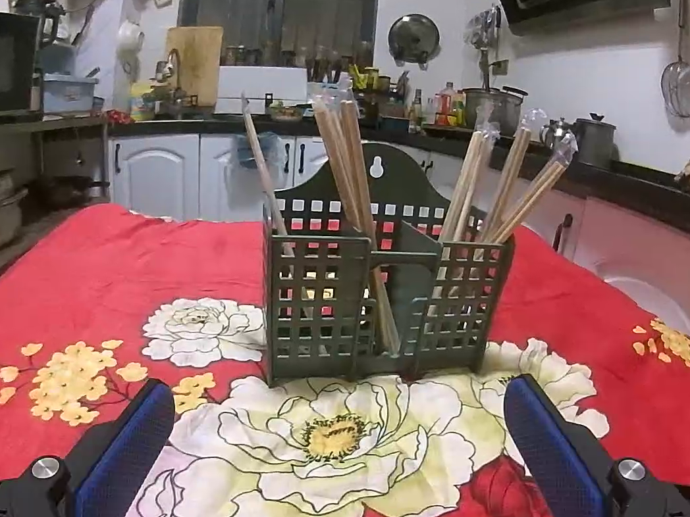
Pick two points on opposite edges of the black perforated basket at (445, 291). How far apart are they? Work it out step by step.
Actual size ~ 17.5 cm
Edges: (388, 373), (389, 146)
Apparent size = sqrt((389 - 388)**2 + (373 - 146)**2) = 227 px
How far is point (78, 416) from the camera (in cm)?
21.0
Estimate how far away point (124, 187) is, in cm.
160.3
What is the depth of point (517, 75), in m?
1.593
